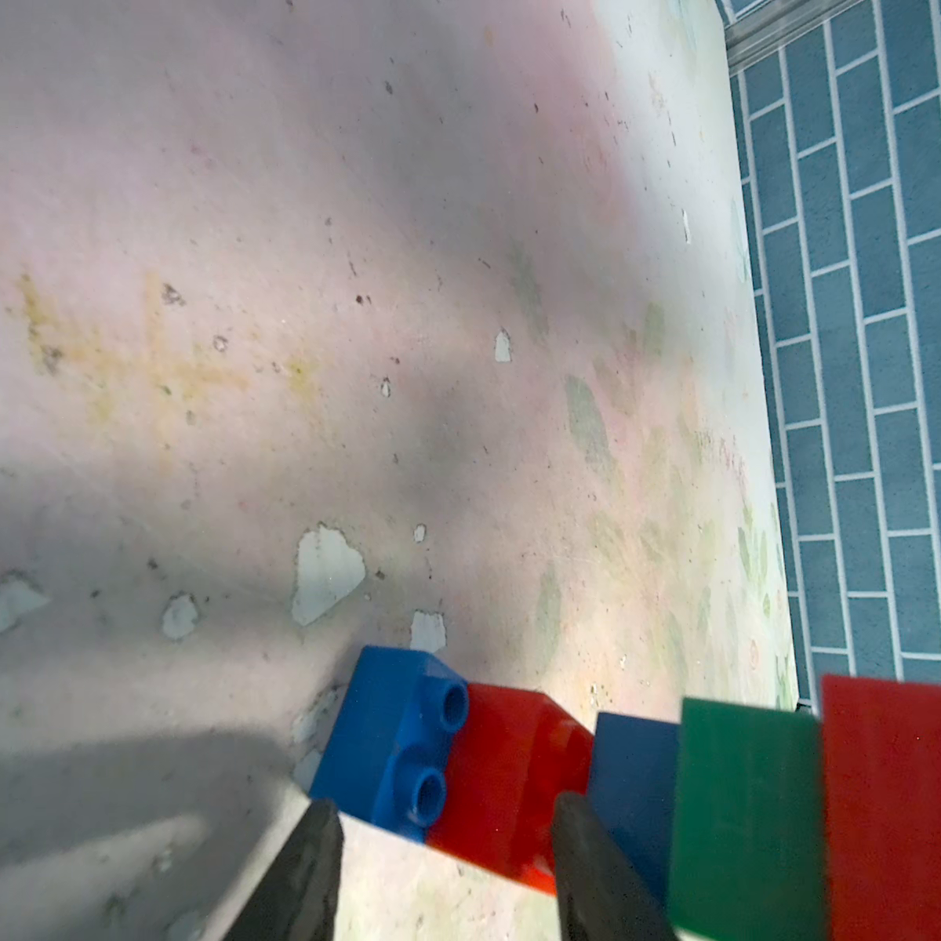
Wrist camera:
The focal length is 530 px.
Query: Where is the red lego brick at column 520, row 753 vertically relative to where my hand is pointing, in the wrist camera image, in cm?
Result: 0.3 centimeters up
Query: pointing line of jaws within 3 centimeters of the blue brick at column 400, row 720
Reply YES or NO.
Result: YES
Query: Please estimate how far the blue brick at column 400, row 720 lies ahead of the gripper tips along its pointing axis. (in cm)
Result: 1.1 centimeters
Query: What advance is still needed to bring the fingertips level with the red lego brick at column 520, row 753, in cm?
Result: 0.7 centimeters
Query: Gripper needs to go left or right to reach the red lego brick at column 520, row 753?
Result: right
